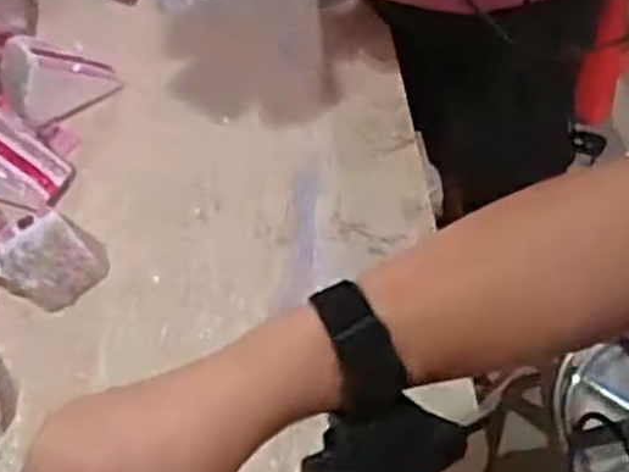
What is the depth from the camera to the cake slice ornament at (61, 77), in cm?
79.9
